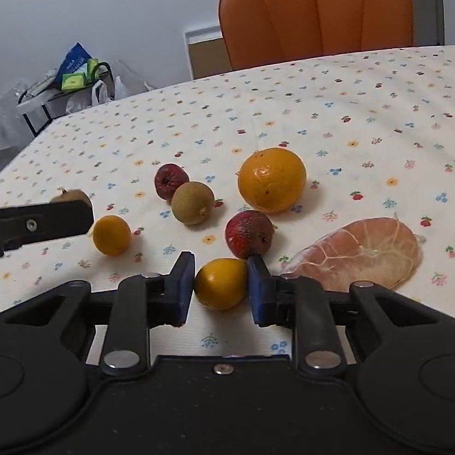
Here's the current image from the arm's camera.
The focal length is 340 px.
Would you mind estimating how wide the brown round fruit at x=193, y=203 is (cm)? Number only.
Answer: 2.6
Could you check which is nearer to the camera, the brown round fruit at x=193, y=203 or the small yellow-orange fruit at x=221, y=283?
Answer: small yellow-orange fruit
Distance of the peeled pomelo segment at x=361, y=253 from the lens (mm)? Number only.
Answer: 145
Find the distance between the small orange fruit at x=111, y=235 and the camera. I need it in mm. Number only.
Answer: 202
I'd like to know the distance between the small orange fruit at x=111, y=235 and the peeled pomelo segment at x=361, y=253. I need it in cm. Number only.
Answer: 14.4
